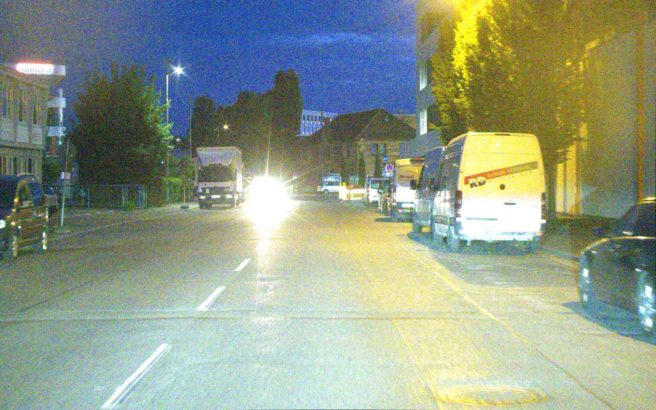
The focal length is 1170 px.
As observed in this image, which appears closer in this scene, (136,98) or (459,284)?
(459,284)

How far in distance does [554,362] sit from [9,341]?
5.08 m

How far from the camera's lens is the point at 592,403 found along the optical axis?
8.06m

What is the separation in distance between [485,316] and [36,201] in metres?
14.4

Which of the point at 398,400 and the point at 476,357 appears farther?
the point at 476,357

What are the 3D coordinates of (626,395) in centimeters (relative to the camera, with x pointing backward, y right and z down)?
(-822, 211, 136)

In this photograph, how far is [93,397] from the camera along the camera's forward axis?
8071 mm

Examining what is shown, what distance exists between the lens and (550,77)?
37469mm

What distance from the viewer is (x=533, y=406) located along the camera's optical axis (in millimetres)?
7837

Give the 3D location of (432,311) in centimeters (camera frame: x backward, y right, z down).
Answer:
(-1376, 125, 129)

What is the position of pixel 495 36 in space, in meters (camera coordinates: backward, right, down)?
(-38.92, 5.63, -5.42)

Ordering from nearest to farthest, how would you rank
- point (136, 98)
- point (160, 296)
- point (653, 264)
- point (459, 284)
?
1. point (653, 264)
2. point (160, 296)
3. point (459, 284)
4. point (136, 98)

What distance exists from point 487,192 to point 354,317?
12134mm

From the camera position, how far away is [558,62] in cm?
3794

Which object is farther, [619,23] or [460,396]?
[619,23]

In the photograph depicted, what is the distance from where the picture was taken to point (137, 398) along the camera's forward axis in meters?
8.04

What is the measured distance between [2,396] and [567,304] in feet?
27.5

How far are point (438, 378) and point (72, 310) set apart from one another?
6084 mm

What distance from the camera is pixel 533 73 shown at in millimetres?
37796

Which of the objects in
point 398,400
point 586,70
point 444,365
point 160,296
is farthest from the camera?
point 586,70

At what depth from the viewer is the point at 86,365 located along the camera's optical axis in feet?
31.4

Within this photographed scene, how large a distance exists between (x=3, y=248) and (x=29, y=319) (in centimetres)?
1161

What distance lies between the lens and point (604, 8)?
128 ft
